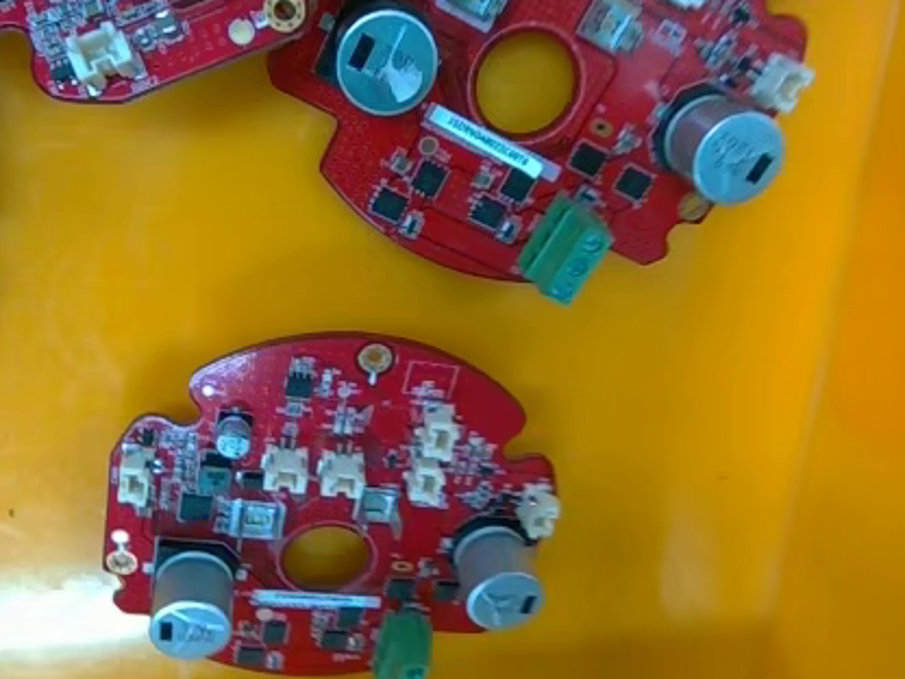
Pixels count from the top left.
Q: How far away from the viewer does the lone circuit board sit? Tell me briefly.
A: Maybe 17.6 cm.
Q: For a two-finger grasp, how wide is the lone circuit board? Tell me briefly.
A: That'd be about 8.8 cm.
